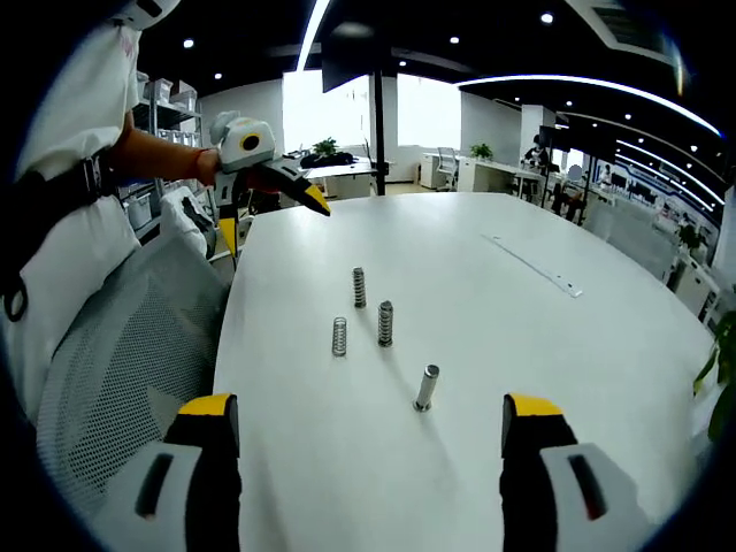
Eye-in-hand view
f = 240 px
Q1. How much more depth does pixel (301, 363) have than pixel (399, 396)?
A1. It's 34 mm farther away.

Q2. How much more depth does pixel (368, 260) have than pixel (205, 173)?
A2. It's 180 mm farther away.

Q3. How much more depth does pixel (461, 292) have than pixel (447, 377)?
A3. It's 125 mm farther away.

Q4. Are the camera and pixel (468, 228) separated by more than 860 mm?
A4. Nope.

